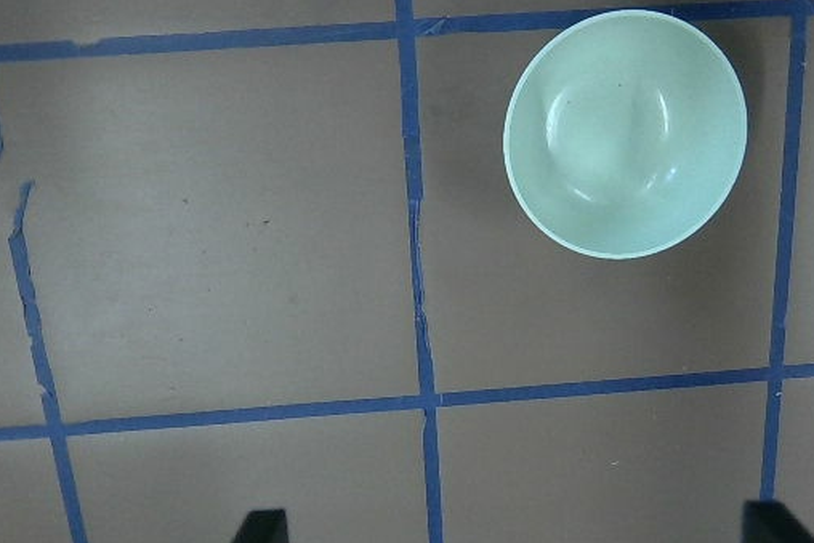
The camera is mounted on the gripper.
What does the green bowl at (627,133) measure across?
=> Looks like 13.3 cm.
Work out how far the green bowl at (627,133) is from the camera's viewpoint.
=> I'd say 45.6 cm.
